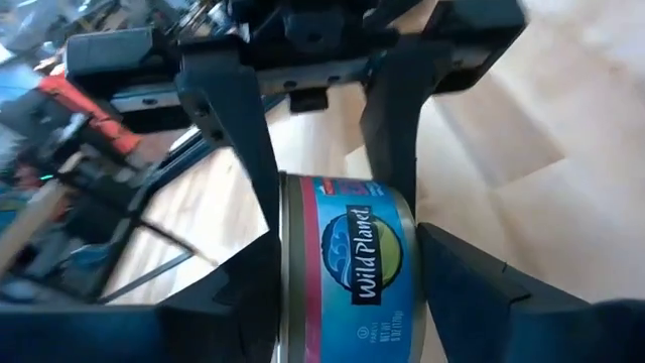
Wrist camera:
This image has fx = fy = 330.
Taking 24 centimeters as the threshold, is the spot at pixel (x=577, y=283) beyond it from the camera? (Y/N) N.
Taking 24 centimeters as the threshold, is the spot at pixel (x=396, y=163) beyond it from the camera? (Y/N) N.
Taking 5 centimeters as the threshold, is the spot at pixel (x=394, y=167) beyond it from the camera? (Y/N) Y.
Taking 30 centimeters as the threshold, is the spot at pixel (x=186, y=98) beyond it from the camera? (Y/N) N.
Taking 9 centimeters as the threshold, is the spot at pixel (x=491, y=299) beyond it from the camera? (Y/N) N.
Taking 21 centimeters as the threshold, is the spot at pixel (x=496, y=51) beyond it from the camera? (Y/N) N.
